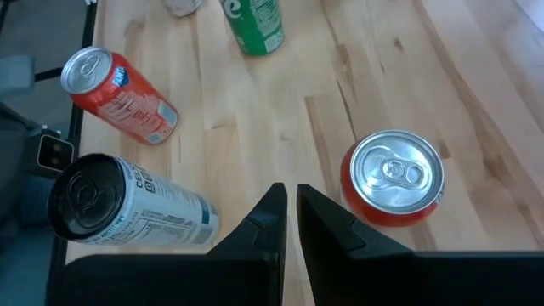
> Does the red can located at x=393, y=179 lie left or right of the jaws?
right
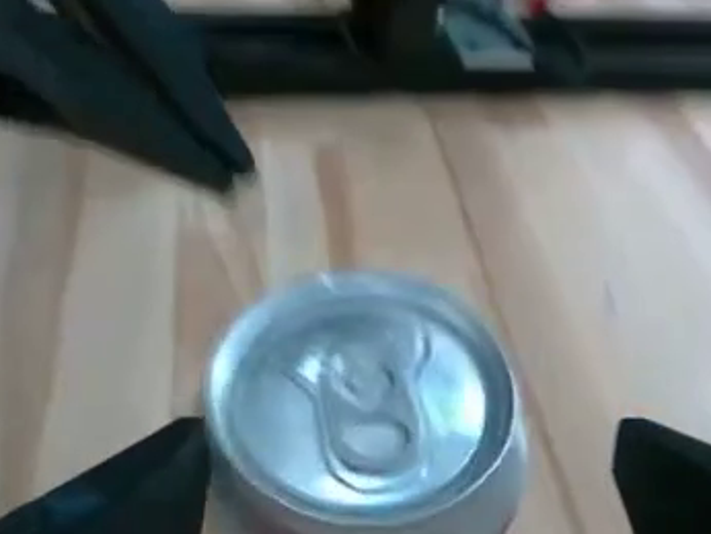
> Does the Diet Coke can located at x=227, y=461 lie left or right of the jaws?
left
